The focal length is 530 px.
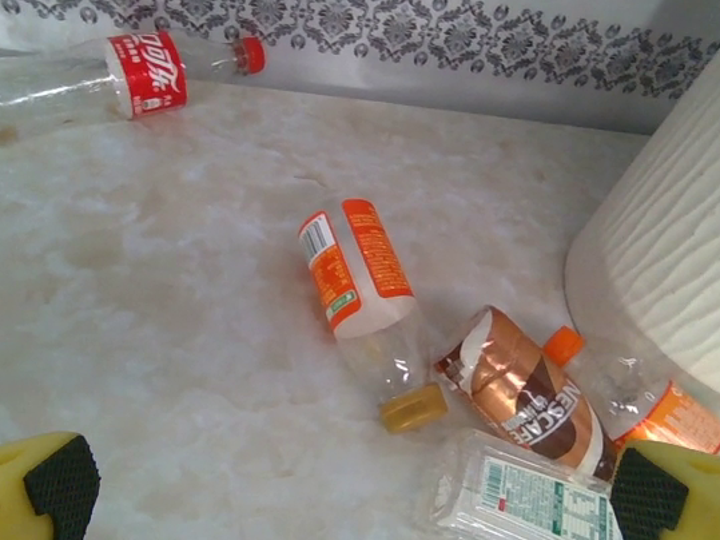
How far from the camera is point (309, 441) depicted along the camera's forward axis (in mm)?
321

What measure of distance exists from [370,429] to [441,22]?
1.205 ft

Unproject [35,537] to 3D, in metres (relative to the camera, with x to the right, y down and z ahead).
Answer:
(-0.048, 0.040, 0.076)

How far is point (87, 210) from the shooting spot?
380 millimetres

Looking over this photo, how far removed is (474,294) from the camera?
0.41 metres

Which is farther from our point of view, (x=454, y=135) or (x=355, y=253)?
(x=454, y=135)

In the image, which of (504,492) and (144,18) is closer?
(504,492)

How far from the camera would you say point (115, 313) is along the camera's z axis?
34.0 cm

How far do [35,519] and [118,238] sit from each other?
32.7 cm

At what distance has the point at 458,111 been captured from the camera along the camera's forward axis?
545mm

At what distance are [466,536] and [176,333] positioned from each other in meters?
0.21

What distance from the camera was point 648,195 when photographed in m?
0.34

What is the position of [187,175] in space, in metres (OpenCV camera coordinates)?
(-0.138, -0.075, 0.418)

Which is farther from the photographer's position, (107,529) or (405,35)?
(405,35)

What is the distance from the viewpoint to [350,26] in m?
0.48

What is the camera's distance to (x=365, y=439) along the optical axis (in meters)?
0.33

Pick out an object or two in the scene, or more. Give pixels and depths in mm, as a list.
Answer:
- desk (131, 336): 333 mm
- white label (532, 507): 267 mm

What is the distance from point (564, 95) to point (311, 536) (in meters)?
0.50
